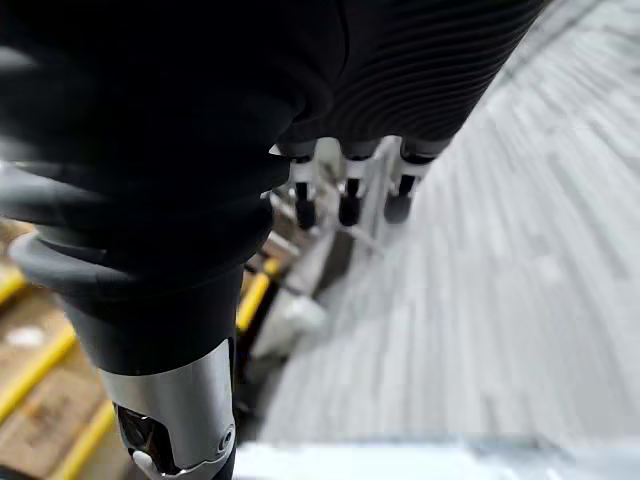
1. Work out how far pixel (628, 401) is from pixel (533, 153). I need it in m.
0.786 metres.
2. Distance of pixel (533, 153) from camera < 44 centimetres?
No.
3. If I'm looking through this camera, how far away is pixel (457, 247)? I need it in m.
1.028 metres.
